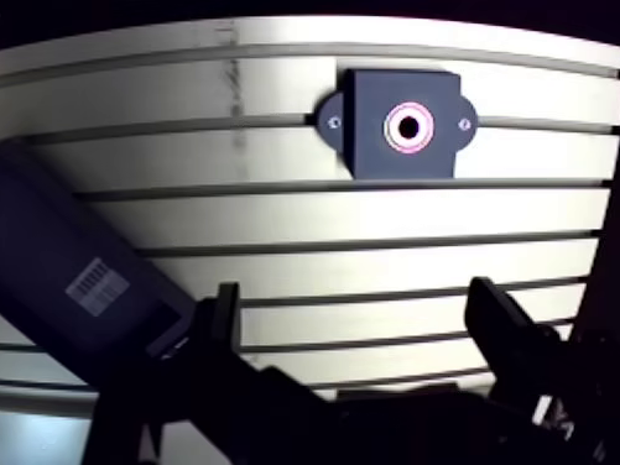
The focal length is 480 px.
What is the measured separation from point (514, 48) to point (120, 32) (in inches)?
11.18

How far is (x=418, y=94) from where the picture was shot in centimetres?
30.1

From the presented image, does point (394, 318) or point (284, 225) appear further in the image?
point (394, 318)

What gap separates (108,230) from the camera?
34.0 centimetres

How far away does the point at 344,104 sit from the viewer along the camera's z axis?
0.31 metres

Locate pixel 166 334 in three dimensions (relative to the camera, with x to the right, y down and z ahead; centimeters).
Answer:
(-11.4, 8.2, 36.1)

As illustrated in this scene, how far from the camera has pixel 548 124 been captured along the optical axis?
349mm

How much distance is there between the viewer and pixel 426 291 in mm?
405

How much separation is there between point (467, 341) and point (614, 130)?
0.24m

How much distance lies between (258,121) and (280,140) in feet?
0.07

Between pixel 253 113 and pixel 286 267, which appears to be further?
pixel 286 267

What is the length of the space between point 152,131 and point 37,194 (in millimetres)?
97

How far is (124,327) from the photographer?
381 mm

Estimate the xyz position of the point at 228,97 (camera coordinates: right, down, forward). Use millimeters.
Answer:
(-55, -93, 314)

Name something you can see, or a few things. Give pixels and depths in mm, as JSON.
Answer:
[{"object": "white barcode label", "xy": [95, 285], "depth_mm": 359}]

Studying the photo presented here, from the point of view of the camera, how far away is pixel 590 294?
163.7 cm

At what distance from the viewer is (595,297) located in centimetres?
165.0

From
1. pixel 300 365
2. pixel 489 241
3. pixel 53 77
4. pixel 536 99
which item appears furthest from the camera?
pixel 300 365
